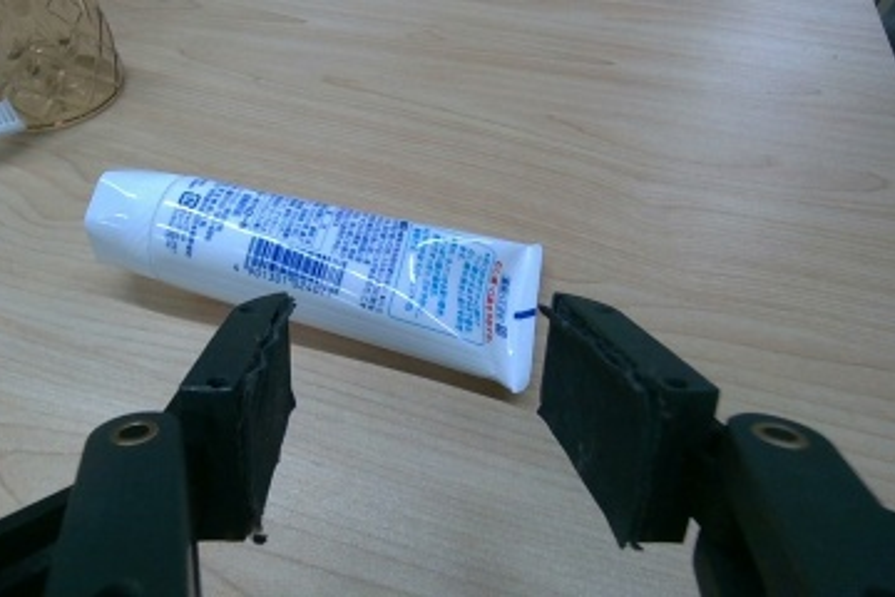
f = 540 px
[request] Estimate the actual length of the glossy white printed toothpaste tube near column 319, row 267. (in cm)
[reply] 15.4 cm
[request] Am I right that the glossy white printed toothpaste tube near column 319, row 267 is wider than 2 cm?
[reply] yep
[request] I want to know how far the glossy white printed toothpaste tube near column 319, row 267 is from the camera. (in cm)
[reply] 17.3 cm
